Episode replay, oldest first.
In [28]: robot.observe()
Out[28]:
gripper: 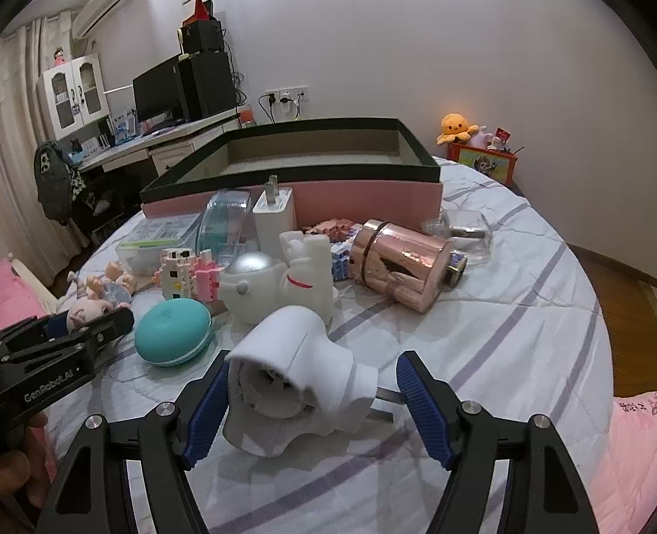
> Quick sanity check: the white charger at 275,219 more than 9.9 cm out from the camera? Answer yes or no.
Yes.
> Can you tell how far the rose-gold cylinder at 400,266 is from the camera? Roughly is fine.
14 cm.
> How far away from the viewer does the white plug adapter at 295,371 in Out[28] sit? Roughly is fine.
8 cm.
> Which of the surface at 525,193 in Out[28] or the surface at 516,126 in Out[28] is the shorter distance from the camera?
The surface at 516,126 in Out[28].
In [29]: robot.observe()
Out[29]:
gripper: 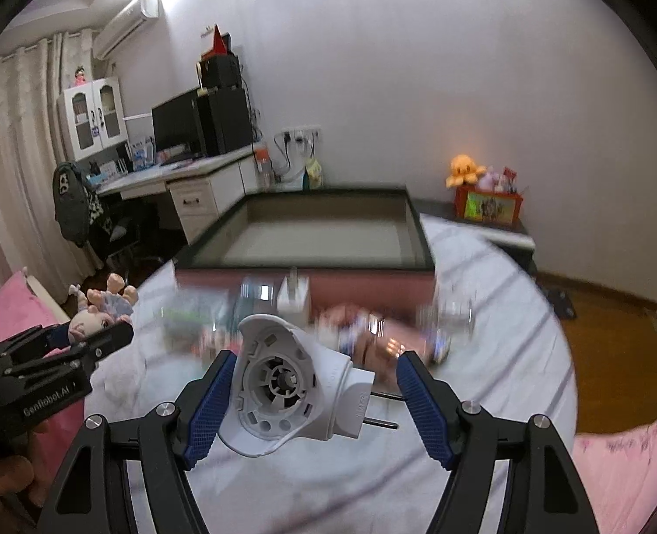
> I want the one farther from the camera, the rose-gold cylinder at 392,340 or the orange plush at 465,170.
The orange plush.
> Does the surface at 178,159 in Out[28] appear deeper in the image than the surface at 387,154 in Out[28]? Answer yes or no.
Yes.
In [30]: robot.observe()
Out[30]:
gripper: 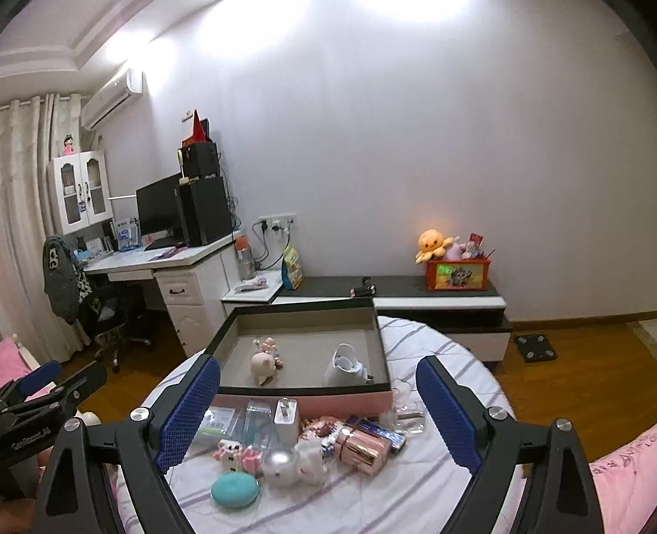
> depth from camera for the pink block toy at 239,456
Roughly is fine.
23 cm.
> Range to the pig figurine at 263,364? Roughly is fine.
37 cm.
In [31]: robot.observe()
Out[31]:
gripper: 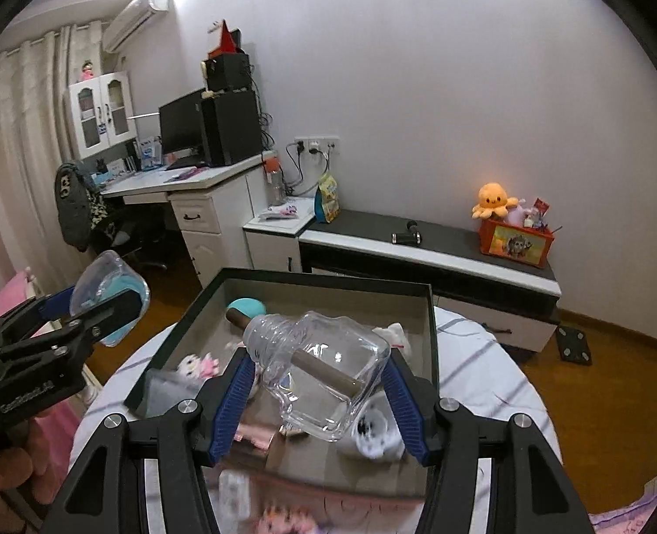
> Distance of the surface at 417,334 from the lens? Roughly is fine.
30 cm.
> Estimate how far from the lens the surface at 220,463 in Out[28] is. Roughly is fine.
9 cm.
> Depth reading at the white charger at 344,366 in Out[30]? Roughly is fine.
35 cm.
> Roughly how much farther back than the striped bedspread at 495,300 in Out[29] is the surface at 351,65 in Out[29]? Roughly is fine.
83 cm.
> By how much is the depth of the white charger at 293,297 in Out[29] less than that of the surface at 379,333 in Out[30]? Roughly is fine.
18 cm.
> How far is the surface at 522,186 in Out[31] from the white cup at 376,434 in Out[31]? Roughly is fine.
127 cm.
